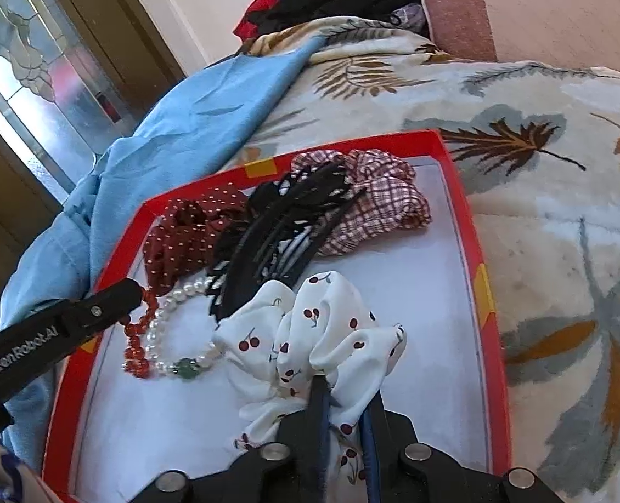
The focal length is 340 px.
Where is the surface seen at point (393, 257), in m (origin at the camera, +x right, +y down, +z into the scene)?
(0.045, 0.003, 0.180)

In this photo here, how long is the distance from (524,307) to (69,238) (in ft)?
1.35

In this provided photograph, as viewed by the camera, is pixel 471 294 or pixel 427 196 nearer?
pixel 471 294

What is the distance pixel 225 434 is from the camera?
144mm

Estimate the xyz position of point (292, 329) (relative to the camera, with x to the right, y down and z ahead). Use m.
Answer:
(-0.006, 0.025, 0.107)

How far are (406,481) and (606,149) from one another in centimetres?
27.9

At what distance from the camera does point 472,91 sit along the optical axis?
0.959 feet

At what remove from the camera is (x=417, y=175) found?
215 mm

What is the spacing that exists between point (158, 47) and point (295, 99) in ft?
2.78

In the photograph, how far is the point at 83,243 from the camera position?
29.8cm

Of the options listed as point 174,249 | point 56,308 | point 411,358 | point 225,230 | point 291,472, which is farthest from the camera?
point 174,249

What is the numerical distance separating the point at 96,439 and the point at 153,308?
0.338 feet

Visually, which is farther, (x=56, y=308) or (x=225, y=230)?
(x=225, y=230)

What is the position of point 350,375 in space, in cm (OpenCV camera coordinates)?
(1.2, 3.8, 9.7)

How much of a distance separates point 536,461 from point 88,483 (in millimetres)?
261

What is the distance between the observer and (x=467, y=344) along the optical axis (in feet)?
0.44

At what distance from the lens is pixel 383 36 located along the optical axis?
1.454ft

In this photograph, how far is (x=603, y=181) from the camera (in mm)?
163

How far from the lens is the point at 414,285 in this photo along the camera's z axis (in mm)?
164

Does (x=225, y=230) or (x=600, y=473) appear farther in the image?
(x=225, y=230)

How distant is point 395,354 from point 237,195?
16.9 cm

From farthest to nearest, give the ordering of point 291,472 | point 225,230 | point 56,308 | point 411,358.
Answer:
point 225,230, point 411,358, point 56,308, point 291,472

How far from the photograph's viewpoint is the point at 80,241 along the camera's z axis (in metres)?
0.30
